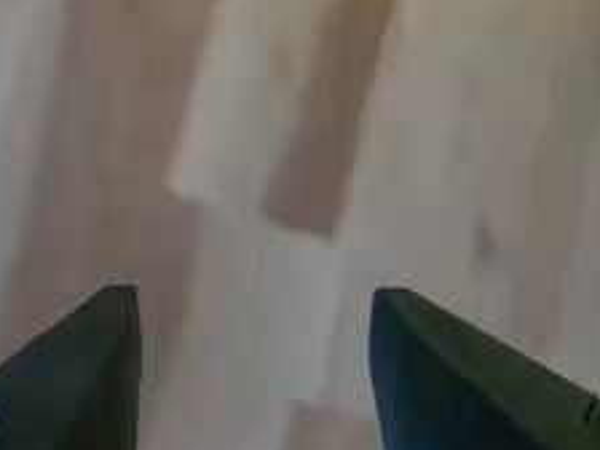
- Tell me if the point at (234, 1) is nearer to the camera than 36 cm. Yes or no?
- Yes.
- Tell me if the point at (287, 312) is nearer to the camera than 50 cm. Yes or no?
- Yes.
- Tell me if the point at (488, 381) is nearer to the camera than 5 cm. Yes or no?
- No.
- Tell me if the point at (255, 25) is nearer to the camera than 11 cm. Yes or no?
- No.
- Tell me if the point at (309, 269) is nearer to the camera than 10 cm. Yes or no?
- No.
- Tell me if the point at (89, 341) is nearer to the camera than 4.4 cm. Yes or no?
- No.
